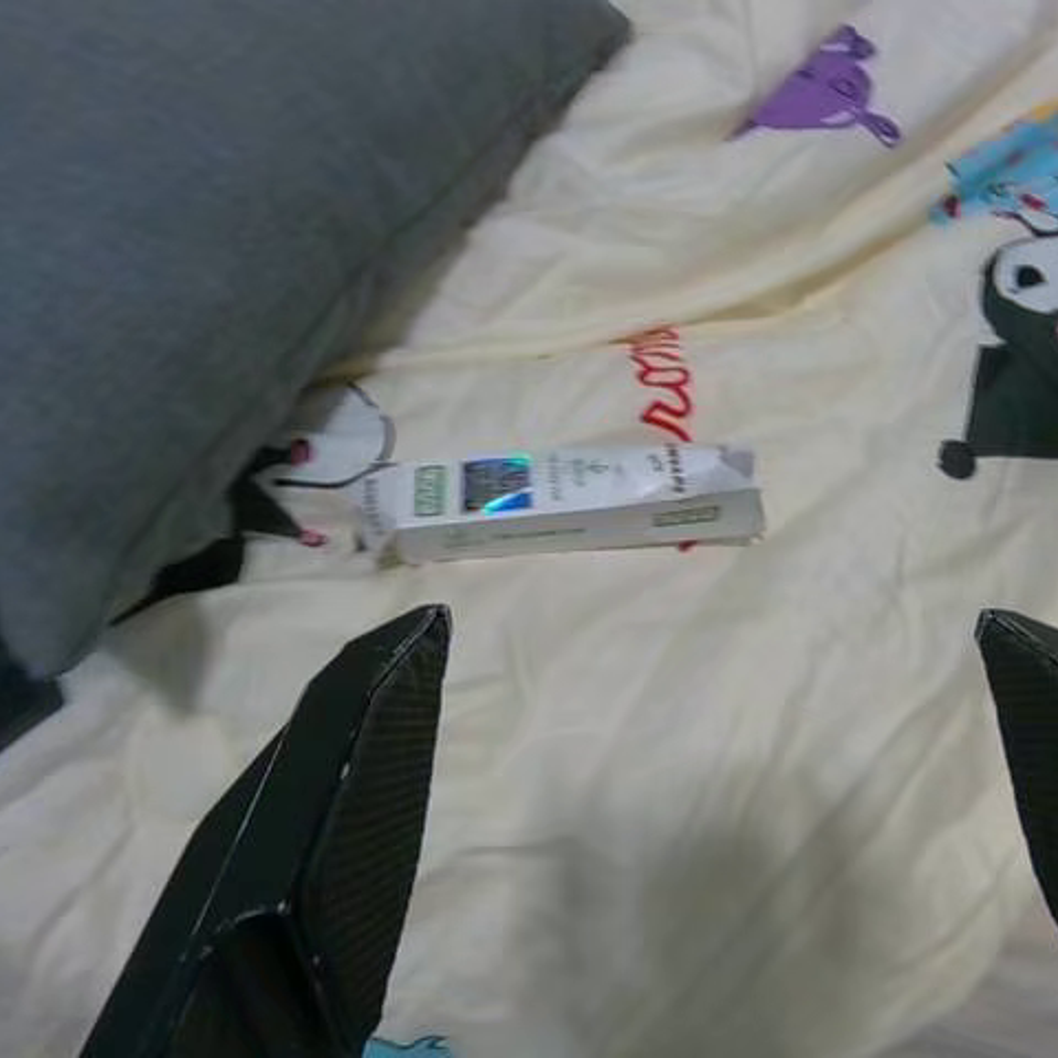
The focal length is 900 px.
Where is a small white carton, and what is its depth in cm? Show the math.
Position in the image: (558, 501)
Edges: (358, 512), (759, 491)
Apparent size = √((759 − 358)² + (512 − 491)²) = 402 px
True size ≈ 14.3 cm
Distance from the camera = focal length × true size ÷ apparent size = 900 × 14.3 ÷ 402 = 32.0 cm
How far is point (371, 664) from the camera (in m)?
0.09
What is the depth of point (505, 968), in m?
0.29
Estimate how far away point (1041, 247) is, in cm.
46.0
